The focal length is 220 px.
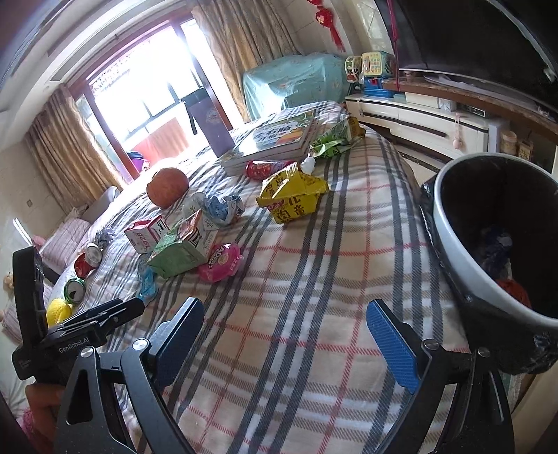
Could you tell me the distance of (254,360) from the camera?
0.134m

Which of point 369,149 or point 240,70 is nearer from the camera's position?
point 369,149

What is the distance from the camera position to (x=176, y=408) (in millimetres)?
115

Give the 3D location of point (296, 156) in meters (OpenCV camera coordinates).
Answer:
(0.021, -0.131, 0.321)

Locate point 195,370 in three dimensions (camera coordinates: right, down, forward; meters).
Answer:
(-0.070, 0.105, 0.139)

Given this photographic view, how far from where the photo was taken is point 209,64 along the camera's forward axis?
5.635 feet

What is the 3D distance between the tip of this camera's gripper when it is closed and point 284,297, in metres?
0.032

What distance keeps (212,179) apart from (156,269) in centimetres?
24.1

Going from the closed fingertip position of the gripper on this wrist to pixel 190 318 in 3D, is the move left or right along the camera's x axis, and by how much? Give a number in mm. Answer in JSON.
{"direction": "left", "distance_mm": 46}

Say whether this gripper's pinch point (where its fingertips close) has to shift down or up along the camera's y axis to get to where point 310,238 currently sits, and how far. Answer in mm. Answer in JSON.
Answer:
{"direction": "up", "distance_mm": 38}

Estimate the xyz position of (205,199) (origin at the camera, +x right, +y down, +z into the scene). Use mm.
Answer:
(-96, -50, 251)

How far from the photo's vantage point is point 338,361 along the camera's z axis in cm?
11.2

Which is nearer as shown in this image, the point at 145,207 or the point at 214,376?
the point at 214,376

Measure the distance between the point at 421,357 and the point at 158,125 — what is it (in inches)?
166.35

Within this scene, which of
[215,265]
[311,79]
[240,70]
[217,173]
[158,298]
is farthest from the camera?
[240,70]

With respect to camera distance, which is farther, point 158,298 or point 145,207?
point 145,207

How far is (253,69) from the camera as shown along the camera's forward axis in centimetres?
176.0

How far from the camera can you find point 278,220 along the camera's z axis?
20.8 cm

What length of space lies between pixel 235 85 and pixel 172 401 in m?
2.574

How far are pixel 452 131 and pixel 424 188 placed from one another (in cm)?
98.9

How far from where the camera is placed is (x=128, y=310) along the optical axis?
16.0 cm

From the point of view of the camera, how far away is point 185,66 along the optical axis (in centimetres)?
246.5

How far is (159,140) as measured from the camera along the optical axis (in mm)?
3027

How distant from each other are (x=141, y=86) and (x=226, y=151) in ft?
12.250

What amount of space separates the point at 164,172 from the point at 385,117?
1350 mm

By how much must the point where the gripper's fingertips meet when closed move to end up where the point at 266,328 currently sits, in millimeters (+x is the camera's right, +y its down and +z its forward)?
(-14, 28, 18)

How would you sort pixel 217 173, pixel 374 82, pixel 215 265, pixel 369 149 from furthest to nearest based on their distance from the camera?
pixel 374 82, pixel 217 173, pixel 369 149, pixel 215 265
